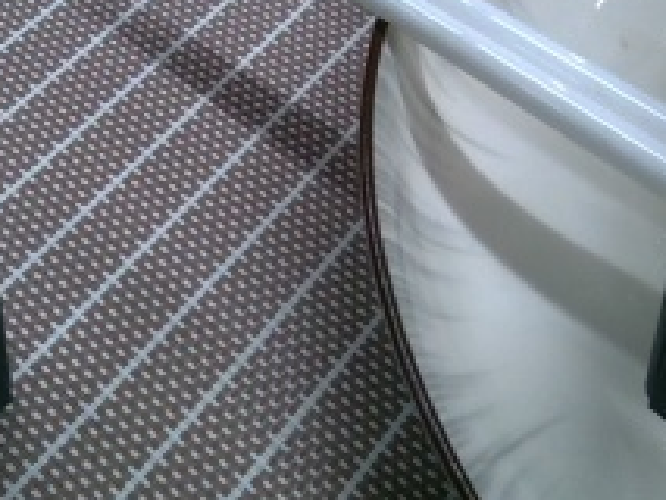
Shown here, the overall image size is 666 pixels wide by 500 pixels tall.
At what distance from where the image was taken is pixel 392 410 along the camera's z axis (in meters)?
0.111

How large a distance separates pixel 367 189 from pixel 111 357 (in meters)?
0.052

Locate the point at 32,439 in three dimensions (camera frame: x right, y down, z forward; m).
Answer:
(-0.046, 0.029, 0.101)

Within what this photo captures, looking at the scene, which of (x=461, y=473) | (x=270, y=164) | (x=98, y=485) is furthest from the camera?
(x=270, y=164)

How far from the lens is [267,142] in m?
0.126

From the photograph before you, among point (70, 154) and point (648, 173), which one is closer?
point (648, 173)

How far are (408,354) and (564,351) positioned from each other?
40mm

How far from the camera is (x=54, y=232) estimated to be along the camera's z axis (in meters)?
0.114

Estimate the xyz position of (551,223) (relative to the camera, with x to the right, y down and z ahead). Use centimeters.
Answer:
(3.7, -0.5, 11.9)

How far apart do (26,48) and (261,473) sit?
3.61 inches

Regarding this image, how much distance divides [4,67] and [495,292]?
3.91 inches

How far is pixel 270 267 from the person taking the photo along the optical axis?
11.7cm

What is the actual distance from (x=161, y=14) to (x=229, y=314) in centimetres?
6.5

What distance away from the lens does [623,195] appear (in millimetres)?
124

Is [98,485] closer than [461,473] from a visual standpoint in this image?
No

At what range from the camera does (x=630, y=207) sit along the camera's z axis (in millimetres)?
123

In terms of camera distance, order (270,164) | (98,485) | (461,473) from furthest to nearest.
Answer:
(270,164), (98,485), (461,473)

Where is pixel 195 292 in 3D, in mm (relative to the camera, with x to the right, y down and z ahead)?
(-23, 7, 113)

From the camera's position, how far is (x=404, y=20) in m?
0.099

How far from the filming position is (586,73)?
0.319 ft

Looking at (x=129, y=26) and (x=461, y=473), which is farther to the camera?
(x=129, y=26)

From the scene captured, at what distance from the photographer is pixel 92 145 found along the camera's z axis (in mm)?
121
